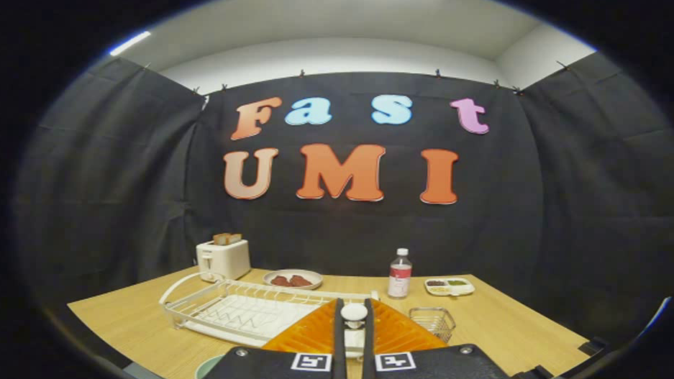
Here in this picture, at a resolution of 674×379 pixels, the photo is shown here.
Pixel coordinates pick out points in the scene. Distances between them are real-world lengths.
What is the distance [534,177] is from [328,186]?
932 millimetres

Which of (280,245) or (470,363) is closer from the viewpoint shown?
(470,363)

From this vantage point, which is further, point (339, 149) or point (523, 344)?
point (339, 149)

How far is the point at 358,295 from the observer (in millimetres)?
503

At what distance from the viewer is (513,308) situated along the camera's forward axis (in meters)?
0.424

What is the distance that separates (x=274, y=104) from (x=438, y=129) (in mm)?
751

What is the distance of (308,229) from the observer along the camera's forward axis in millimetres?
905

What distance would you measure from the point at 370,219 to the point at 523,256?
28.02 inches

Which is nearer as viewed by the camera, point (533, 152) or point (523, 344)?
point (523, 344)

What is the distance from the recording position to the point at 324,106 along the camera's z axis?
0.997 meters

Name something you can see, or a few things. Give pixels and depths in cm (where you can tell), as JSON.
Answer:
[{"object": "small wire basket", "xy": [432, 320]}, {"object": "white spoon", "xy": [354, 314]}, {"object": "white toaster", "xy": [224, 259], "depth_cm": 64.5}, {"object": "white divided dish", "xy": [449, 286], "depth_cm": 64.2}, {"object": "wooden table", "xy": [513, 333], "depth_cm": 29.1}, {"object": "white wire dish rack", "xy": [239, 308]}]

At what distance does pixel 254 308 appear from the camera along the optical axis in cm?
47.5

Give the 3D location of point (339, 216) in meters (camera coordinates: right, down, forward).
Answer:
(0.011, 0.119, 0.895)

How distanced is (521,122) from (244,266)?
1.434m

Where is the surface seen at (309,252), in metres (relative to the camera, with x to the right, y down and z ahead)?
(-0.109, 0.279, 0.890)

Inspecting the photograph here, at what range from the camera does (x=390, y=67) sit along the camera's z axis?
1112mm

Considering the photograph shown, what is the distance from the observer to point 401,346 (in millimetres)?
71

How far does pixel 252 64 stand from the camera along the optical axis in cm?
126.0
